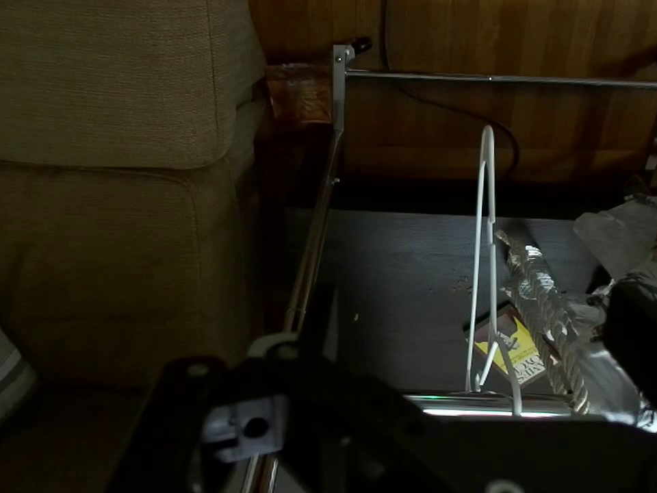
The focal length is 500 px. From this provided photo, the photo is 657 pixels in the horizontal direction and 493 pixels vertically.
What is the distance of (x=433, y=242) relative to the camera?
0.817 metres

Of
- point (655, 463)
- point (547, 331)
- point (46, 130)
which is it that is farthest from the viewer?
point (46, 130)

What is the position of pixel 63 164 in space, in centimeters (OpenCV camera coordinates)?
(-42.2, -13.1, 85.0)

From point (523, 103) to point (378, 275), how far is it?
1.858 ft

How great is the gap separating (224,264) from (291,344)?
2.897 feet

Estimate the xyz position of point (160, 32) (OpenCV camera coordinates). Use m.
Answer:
(-0.231, -0.297, 0.725)

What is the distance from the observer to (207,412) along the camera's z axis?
3.85 inches

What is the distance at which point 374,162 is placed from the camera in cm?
123.2

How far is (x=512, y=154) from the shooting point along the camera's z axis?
1.166 meters

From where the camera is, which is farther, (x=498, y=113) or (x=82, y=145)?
(x=498, y=113)

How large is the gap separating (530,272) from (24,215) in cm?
85.7

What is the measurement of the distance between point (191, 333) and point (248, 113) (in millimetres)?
479

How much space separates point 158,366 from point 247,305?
0.707 ft

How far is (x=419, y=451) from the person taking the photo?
3.03 inches

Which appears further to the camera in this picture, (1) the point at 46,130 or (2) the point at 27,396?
(2) the point at 27,396

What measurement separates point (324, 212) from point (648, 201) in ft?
1.498

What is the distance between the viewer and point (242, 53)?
966 mm

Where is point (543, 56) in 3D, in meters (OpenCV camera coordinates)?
(0.459, -0.406, 1.036)

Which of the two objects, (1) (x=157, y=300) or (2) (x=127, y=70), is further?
(1) (x=157, y=300)

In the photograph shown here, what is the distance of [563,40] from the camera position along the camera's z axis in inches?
39.91

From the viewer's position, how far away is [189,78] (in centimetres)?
75.9

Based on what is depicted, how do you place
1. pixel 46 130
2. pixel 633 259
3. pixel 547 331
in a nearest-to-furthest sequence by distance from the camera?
pixel 633 259
pixel 547 331
pixel 46 130

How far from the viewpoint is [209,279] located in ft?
3.142
